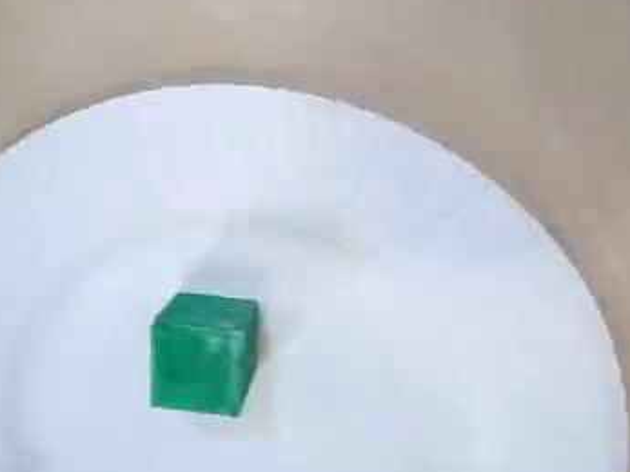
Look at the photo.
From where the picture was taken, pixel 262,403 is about 16.9 centimetres away.
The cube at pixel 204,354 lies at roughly 13.7 centimetres from the camera.
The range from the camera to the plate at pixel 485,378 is 16.4 centimetres.
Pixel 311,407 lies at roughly 17.0 centimetres from the camera.
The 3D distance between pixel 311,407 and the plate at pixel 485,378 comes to 4.4 centimetres.
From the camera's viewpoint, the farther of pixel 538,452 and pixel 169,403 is pixel 538,452.
